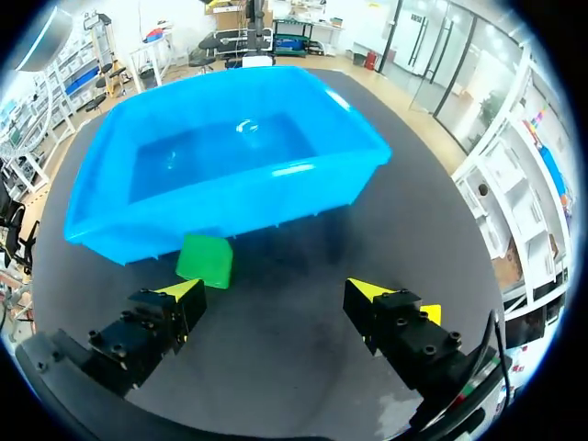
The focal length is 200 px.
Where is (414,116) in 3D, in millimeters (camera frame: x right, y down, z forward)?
(1643, -1216, 1765)

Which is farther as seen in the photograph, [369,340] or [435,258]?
[435,258]

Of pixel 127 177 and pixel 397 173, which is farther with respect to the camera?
pixel 397 173

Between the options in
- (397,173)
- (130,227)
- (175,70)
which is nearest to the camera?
(130,227)

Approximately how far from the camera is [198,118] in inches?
7.95

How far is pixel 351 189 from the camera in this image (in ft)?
0.472

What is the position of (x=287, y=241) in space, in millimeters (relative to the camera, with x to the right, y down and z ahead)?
(4, 21, 148)

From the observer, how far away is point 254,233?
0.487 feet

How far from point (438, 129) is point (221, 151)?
110.59 inches

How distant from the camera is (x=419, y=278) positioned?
13.5 centimetres

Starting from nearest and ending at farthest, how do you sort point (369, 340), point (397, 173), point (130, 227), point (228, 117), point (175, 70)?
point (369, 340)
point (130, 227)
point (397, 173)
point (228, 117)
point (175, 70)

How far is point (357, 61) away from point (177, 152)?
413.5 centimetres

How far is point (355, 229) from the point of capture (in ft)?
0.511

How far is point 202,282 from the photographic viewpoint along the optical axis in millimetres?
103

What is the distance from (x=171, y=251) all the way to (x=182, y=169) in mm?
89

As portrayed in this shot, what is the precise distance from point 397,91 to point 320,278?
3286 mm

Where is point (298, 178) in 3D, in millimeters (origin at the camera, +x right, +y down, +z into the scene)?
(9, -20, 109)

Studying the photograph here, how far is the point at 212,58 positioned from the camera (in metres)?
1.599

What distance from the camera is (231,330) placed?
0.367 ft

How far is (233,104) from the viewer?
206 mm

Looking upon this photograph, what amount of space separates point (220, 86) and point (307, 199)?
16.8 cm

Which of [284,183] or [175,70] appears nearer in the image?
[284,183]

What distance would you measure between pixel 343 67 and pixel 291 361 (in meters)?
3.525
